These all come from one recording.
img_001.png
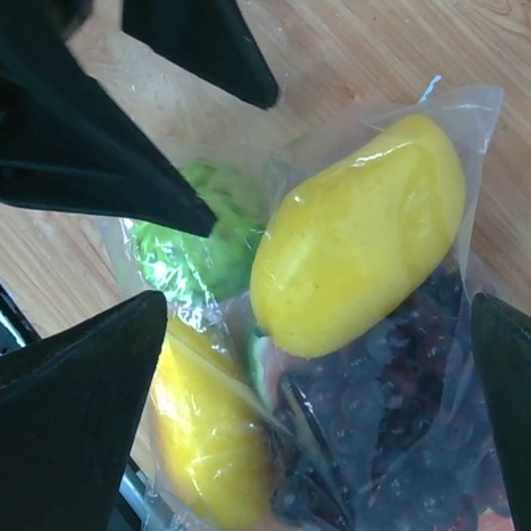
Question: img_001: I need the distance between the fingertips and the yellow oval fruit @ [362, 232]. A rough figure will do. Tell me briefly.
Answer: Approximately 6 cm.

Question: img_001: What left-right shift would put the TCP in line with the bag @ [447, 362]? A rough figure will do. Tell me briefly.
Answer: Approximately 5 cm to the right.

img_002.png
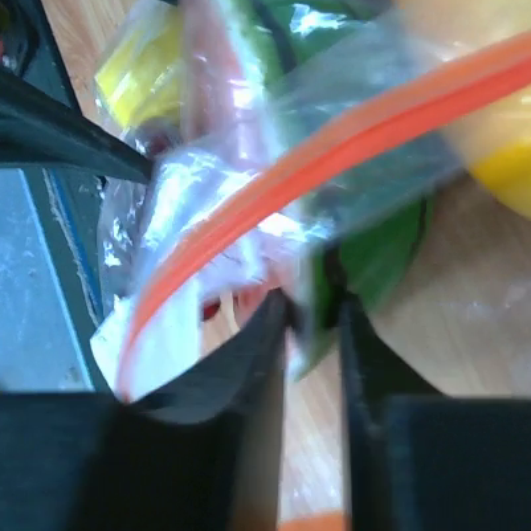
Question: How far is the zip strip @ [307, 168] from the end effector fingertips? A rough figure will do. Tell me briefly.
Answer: Around 5 cm, I'd say.

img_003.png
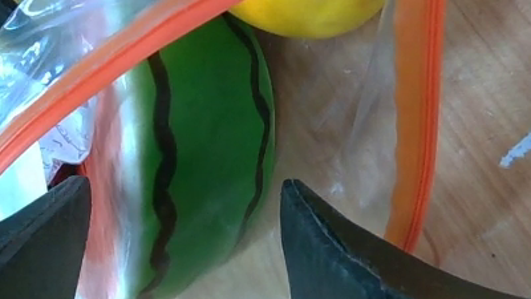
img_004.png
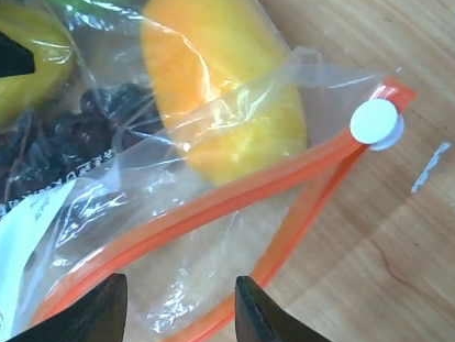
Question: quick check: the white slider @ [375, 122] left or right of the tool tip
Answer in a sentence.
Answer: Pretty sure it's right.

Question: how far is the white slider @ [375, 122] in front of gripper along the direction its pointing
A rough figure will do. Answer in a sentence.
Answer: The white slider @ [375, 122] is 4 cm ahead.

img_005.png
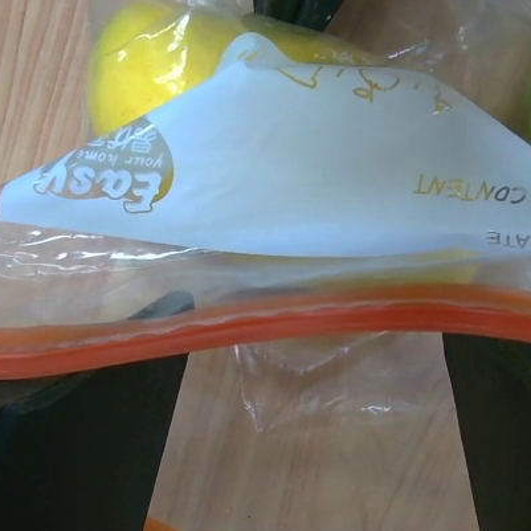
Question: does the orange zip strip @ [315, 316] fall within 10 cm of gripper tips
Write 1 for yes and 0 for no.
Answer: 1

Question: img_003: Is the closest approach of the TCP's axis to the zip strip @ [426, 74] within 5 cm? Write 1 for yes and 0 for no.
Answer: 0

